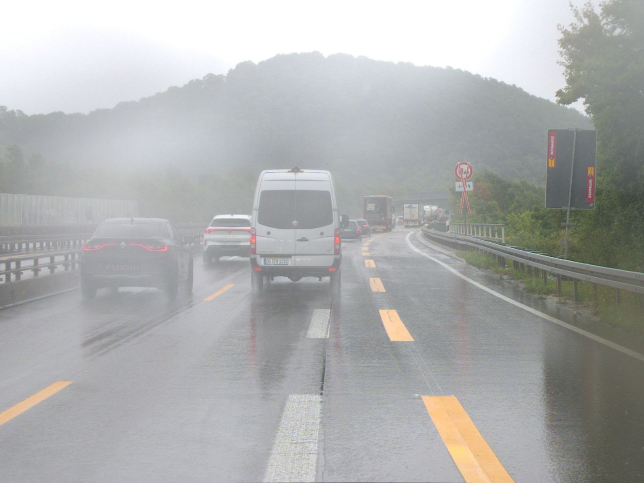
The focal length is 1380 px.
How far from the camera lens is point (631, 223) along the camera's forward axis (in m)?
39.9

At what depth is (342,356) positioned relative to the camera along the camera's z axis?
28.8 meters

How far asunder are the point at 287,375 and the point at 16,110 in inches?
1079

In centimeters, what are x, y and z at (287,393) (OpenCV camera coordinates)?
(-72, 316, 2882)

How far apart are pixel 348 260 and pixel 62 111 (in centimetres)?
2671

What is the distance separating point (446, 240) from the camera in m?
54.1

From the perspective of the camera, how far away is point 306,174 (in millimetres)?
28951

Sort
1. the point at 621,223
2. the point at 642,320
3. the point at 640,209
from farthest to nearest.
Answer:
the point at 621,223 > the point at 640,209 > the point at 642,320

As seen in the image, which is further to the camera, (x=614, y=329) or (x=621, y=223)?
(x=621, y=223)

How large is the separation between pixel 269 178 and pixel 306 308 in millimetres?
2802

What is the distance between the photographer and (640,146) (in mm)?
38347

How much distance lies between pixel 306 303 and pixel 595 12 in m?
16.2

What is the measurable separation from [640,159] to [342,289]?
46.6 feet

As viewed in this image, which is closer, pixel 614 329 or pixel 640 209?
pixel 614 329

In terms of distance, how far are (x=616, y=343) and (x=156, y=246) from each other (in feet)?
33.1

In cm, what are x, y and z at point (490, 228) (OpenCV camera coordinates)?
(660, -53, 5389)

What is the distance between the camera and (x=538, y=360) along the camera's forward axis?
5346cm

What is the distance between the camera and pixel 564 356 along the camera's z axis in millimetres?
53245

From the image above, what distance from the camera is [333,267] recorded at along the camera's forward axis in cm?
2888

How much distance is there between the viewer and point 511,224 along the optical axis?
50921mm

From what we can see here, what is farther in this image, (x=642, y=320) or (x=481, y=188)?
(x=481, y=188)

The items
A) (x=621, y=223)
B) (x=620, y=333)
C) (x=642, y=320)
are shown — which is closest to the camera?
(x=642, y=320)

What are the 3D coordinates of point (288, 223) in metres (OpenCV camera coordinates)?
(-0.71, -0.38, 29.26)
